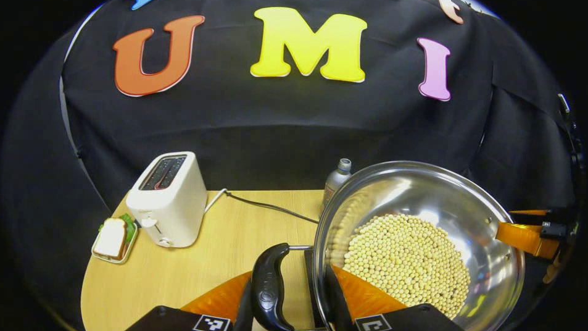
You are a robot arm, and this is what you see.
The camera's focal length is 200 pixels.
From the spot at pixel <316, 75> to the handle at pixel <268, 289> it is 56 centimeters.
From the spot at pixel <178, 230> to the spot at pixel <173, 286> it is 14 centimeters.
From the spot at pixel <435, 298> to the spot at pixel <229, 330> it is 20 centimeters.
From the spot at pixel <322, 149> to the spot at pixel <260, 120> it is 22 centimeters.
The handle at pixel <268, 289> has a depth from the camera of 10 centimeters.
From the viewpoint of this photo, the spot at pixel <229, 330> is 5 centimeters away.
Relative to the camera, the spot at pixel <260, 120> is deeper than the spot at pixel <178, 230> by 23 centimeters.
